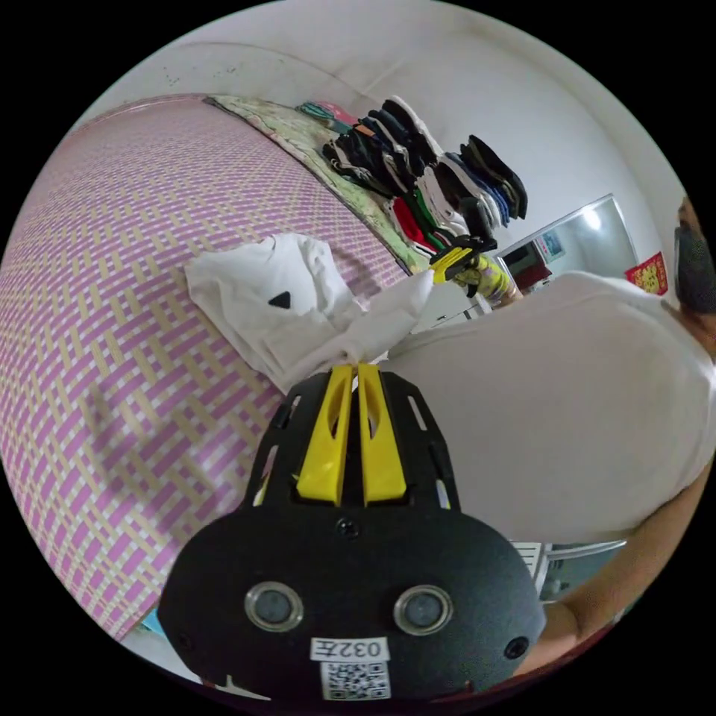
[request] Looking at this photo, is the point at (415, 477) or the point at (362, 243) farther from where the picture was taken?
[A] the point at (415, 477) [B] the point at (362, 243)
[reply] [B]
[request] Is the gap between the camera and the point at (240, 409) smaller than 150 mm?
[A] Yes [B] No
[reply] [B]
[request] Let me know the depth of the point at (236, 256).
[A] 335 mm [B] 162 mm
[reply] [A]
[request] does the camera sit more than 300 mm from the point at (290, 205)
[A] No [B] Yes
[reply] [B]
